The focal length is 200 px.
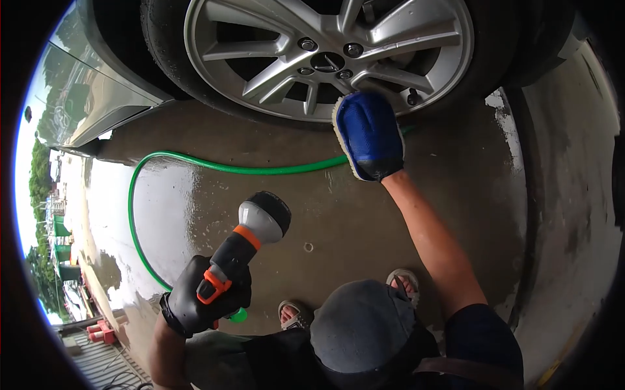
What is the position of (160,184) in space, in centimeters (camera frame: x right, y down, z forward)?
(-74.7, 1.7, 70.0)

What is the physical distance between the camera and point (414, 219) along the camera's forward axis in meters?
0.38

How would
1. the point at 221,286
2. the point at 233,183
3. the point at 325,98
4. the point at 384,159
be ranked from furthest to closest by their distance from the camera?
the point at 233,183, the point at 325,98, the point at 384,159, the point at 221,286

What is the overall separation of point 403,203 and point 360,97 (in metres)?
0.23

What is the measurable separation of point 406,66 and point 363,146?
19.3 cm

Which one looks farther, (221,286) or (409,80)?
(409,80)

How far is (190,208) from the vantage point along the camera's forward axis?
648 millimetres

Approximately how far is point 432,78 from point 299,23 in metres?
0.26

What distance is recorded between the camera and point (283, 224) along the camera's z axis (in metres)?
0.20

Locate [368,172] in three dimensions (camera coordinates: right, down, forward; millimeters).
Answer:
(97, -18, 416)

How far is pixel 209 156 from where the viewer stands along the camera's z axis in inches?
26.16

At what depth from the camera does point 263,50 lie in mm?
257

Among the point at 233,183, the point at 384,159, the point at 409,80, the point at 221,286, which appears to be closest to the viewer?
the point at 221,286

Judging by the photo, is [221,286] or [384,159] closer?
[221,286]

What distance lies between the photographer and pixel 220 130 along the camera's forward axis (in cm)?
65.0

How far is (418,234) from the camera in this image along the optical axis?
1.228 ft

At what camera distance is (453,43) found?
190mm

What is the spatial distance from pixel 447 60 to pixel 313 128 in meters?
0.40

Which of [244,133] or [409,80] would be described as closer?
[409,80]

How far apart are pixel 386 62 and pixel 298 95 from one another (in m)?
0.22

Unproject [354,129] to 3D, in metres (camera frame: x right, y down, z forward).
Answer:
(0.065, -0.104, 0.393)

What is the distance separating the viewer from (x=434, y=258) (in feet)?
1.11

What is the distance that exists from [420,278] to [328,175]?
42.9 centimetres
